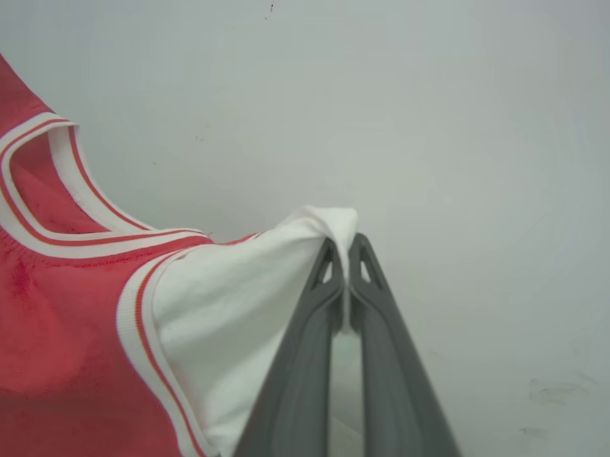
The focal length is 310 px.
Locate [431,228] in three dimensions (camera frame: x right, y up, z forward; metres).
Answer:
(0.194, 0.001, 0.459)

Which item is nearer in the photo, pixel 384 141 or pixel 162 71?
pixel 384 141

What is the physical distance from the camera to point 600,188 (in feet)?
1.108

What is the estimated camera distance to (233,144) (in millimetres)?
561

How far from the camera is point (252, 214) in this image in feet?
1.930

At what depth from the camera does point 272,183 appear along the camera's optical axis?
21.73 inches

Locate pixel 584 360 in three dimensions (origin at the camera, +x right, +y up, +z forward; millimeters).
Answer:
(429, -205, 418)

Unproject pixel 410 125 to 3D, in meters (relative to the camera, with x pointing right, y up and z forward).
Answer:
(0.152, 0.149, 0.429)

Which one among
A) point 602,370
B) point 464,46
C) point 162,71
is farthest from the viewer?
point 162,71

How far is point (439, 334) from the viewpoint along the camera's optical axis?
1.661ft

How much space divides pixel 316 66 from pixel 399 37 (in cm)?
12.8

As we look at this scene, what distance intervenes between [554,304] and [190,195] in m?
0.658

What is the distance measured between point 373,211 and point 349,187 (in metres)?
0.054

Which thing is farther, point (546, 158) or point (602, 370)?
point (602, 370)

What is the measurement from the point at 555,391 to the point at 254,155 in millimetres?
641

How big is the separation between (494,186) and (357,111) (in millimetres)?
227

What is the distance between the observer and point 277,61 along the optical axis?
19.11 inches

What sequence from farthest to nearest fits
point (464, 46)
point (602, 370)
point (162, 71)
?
point (162, 71), point (602, 370), point (464, 46)

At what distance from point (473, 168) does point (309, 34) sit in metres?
0.308

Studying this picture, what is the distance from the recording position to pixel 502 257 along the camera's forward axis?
1.399 ft

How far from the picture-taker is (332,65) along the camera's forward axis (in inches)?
17.78

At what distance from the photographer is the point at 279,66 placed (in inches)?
19.14

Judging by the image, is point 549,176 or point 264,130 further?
point 264,130
